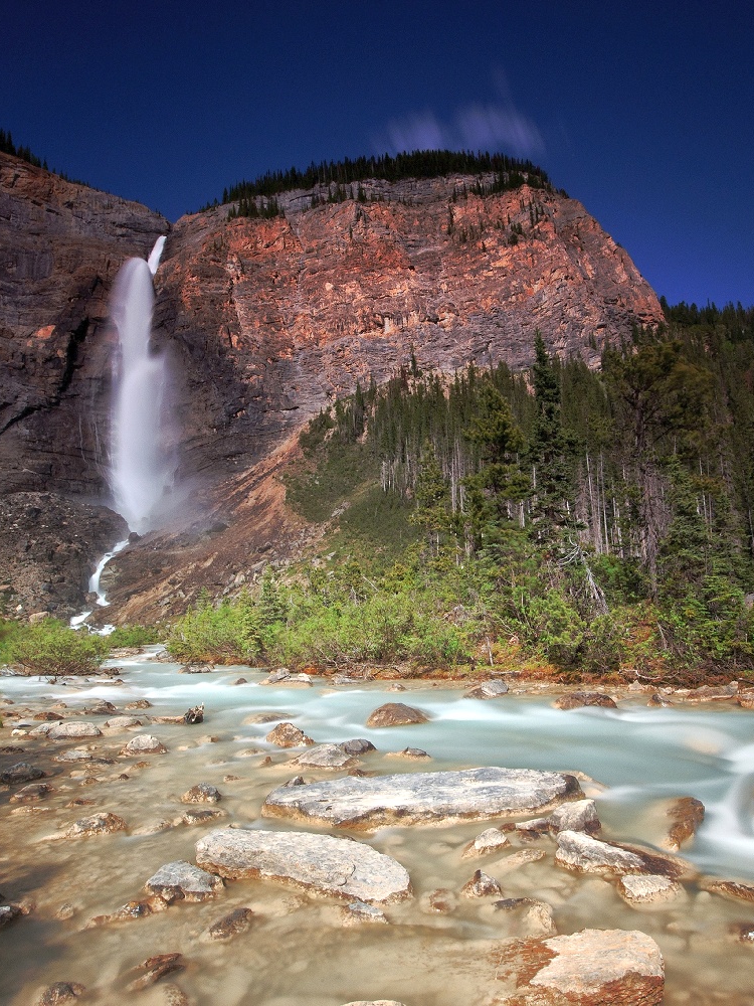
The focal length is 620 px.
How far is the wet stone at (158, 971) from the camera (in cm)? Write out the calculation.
Edges: (125, 988), (183, 956)
Actual size ≈ 41.5 cm
Apparent size = √((183 - 125)² + (988 - 956)²) = 66 px
Distance = focal length · actual size / apparent size = 620 · 41.5 / 66 = 389.8 cm
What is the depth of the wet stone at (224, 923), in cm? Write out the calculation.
Edges: (201, 941), (251, 910)
Actual size ≈ 41.5 cm
Apparent size = √((251 - 201)² + (941 - 910)²) = 59 px
Distance = focal length · actual size / apparent size = 620 · 41.5 / 59 = 436.1 cm
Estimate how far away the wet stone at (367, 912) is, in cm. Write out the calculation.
Edges: (340, 918), (385, 914)
Actual size ≈ 32.6 cm
Apparent size = √((385 - 340)² + (918 - 914)²) = 45 px
Distance = focal length · actual size / apparent size = 620 · 32.6 / 45 = 449.2 cm
